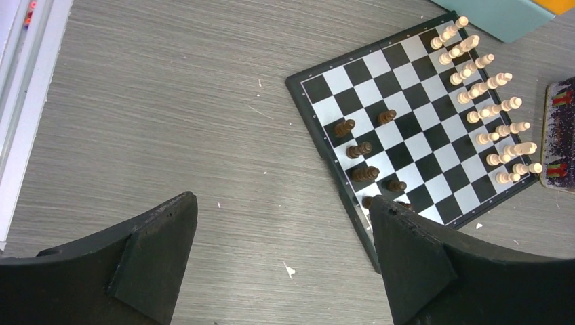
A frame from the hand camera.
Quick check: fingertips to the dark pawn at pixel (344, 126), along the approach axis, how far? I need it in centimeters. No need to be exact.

18 centimeters

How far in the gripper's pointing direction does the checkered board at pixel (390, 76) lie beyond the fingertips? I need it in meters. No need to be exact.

0.27 meters

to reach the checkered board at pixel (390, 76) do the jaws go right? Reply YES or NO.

YES

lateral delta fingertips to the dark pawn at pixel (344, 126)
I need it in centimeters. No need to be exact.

7 centimeters to the right

